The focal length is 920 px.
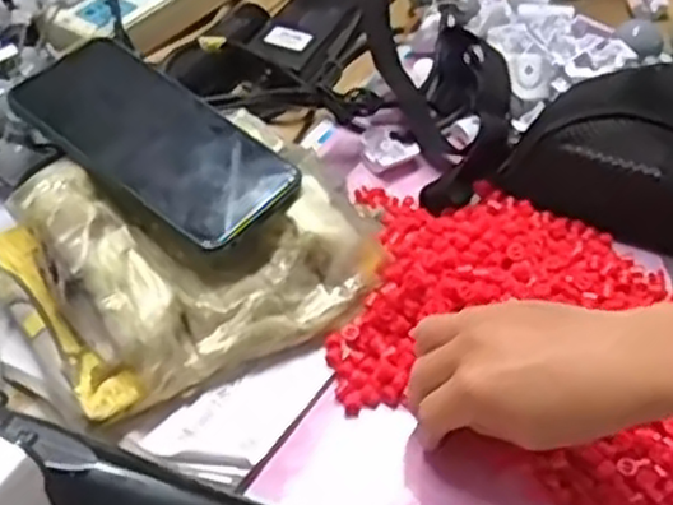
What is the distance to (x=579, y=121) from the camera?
55.6cm

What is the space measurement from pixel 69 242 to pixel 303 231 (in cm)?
12.3

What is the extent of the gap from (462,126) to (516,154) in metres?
0.062

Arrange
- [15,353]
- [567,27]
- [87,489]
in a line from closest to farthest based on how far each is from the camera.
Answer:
[87,489], [15,353], [567,27]

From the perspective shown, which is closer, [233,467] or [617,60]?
[233,467]

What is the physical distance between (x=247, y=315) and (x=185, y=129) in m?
0.121

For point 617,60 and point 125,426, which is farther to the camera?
point 617,60

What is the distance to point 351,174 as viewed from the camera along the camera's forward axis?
0.621m

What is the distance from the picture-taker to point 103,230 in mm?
487

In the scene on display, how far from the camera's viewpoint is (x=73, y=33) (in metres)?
0.686

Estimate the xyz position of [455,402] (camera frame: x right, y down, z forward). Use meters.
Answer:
(0.052, 0.066, 0.404)

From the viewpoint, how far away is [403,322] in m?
0.502

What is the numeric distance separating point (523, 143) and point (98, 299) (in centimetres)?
27.5

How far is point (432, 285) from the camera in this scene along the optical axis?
0.507 metres

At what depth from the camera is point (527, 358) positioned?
391mm

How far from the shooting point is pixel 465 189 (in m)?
0.601

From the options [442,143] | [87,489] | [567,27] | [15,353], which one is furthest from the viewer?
[567,27]

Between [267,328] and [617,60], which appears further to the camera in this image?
[617,60]

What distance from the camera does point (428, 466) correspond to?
45.7 cm

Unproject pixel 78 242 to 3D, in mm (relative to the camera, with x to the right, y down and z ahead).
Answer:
(-132, -5, 475)

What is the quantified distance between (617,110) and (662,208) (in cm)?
6.5

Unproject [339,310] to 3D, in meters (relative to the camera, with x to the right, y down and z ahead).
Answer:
(0.002, 0.032, 0.506)

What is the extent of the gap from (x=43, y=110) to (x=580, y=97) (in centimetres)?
32.7
